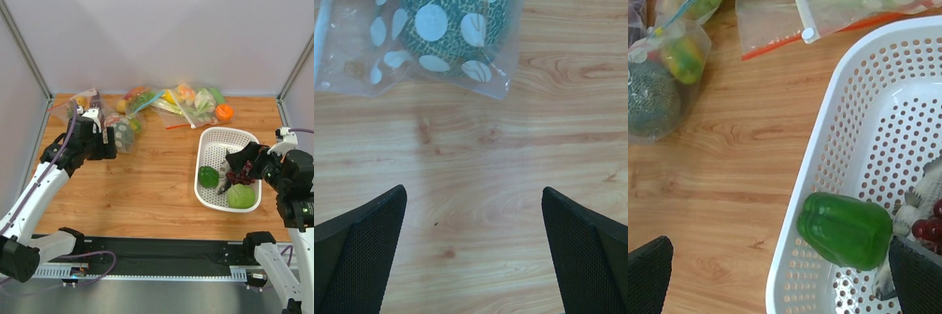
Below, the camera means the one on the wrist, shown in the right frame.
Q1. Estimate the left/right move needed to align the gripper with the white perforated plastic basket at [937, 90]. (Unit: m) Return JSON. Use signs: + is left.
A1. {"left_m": -0.177}

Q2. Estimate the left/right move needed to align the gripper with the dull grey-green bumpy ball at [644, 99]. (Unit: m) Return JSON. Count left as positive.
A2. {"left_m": 0.198}

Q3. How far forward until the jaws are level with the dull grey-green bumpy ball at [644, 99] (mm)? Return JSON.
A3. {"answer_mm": 353}

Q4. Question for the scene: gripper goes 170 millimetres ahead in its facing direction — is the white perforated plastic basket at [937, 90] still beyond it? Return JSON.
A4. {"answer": true}

